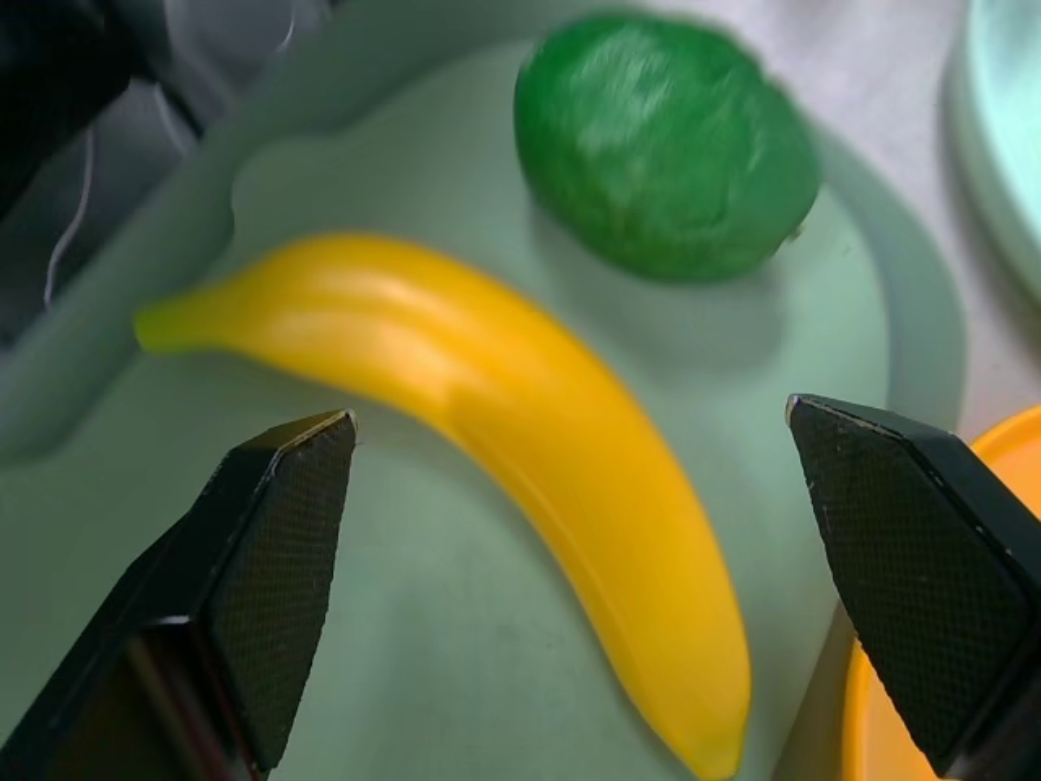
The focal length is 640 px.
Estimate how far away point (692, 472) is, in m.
0.162
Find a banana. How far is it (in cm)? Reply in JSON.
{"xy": [387, 321], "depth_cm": 13.5}
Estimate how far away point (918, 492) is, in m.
0.071
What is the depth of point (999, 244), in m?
0.189
